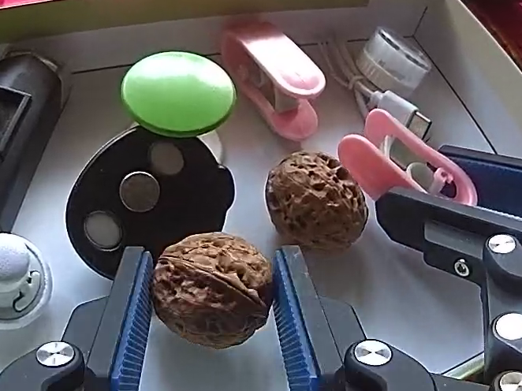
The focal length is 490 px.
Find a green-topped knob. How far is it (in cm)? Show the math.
Location: (178, 94)
Edge pixels: (120, 94), (236, 94)
Apparent size = 236 - 120 = 116 px
Actual size ≈ 3.3 cm
Depth = focal length × actual size / apparent size = 490 × 3.3 / 116 = 13.9 cm
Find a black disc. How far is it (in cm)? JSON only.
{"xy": [149, 197], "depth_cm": 12.4}
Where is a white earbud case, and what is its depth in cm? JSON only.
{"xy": [3, 280], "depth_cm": 9.9}
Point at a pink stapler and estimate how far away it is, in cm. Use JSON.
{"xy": [275, 83], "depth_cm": 15.6}
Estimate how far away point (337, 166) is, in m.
0.136
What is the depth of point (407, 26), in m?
0.212
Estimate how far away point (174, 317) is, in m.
0.106
